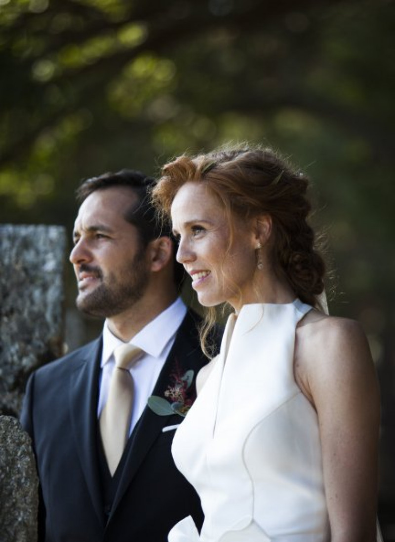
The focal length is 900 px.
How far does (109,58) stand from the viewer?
8539 millimetres

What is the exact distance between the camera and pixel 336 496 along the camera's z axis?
2738mm

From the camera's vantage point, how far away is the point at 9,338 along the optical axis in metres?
4.79

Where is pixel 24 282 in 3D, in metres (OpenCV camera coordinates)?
(-0.94, 0.06, 4.95)

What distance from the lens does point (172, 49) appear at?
9266 mm

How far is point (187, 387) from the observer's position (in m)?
3.94

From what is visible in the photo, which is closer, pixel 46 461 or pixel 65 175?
pixel 46 461

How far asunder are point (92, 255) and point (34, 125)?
4.59 m

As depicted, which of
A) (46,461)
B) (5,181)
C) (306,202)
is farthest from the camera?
(5,181)

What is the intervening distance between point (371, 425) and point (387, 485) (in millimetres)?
14376

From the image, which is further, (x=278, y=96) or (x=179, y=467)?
(x=278, y=96)

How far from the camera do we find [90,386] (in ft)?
13.5

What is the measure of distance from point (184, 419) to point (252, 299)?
0.51 metres

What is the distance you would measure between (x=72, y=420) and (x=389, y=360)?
1707 cm

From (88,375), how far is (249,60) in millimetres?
8926

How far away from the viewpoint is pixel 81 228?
14.4 ft

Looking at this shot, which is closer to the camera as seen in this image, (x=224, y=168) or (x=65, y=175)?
(x=224, y=168)

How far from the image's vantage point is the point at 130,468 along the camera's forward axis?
374 cm

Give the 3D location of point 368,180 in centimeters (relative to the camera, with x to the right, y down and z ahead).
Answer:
(245, -130, 1299)

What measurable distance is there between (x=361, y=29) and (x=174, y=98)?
258 cm

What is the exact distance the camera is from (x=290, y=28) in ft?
38.9

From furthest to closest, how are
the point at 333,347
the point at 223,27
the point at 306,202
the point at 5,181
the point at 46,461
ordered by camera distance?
the point at 5,181 > the point at 223,27 > the point at 46,461 > the point at 306,202 > the point at 333,347

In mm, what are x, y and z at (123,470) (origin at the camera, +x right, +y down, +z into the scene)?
(-310, 832, 3773)
